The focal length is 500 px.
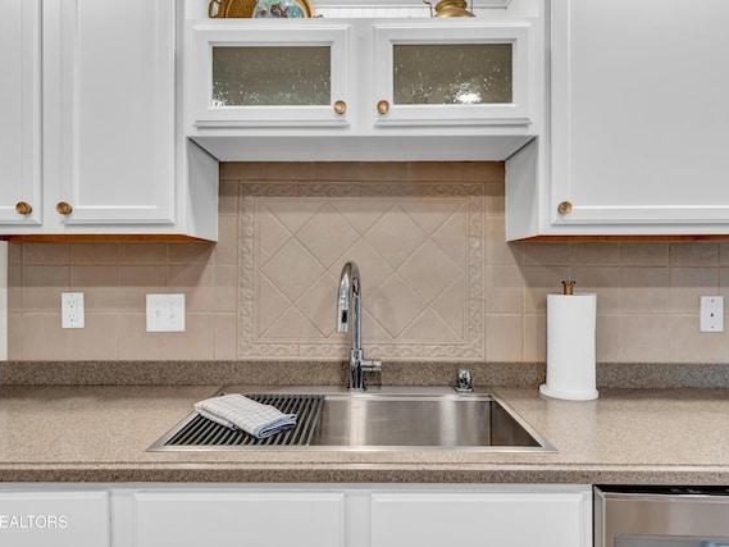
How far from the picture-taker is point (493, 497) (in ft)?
3.19

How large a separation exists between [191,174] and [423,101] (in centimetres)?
66

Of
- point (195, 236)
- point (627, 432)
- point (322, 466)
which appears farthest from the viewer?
point (195, 236)

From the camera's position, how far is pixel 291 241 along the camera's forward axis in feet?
5.32

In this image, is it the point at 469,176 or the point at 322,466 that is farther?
the point at 469,176

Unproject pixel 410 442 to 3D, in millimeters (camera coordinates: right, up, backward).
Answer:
(136, -497, -1464)

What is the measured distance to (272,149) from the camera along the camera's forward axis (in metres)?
1.45

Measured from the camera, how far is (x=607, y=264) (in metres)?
1.60

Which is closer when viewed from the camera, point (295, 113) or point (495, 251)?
point (295, 113)

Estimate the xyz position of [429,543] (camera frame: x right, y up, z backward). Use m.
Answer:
(0.13, -0.53, -0.98)

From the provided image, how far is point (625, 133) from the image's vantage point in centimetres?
128

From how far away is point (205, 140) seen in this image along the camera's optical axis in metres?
1.35

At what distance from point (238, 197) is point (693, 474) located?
4.53 feet

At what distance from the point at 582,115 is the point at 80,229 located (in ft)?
4.42

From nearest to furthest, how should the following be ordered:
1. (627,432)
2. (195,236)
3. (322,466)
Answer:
(322,466), (627,432), (195,236)

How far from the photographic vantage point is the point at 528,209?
1.40m

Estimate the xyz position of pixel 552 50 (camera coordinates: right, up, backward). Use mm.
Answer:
(485, 574, -1286)

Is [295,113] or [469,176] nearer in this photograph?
[295,113]

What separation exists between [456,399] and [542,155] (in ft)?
2.39

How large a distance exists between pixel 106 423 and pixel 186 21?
3.39 ft

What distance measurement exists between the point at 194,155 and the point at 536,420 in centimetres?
114

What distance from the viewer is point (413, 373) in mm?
1592

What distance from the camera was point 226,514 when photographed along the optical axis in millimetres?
971
